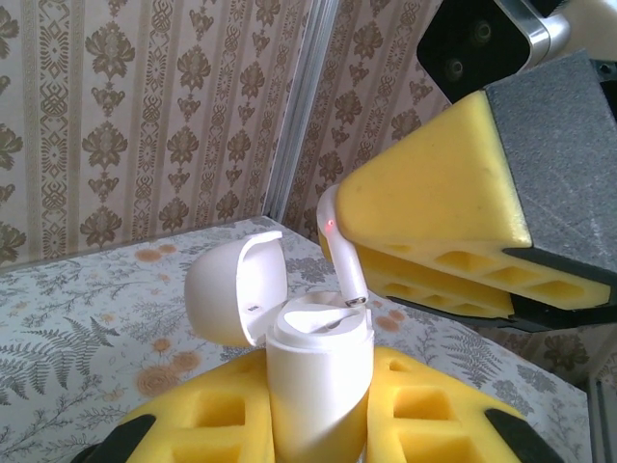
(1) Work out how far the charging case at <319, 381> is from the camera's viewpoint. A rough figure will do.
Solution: 6 centimeters
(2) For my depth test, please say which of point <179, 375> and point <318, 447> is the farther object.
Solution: point <179, 375>
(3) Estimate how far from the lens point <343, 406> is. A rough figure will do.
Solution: 7 centimeters
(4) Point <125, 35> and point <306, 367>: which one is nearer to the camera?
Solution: point <306, 367>
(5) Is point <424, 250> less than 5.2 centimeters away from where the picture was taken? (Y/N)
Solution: N
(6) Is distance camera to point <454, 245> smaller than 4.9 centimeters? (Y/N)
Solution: N
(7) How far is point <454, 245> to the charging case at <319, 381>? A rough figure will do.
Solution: 4 centimeters
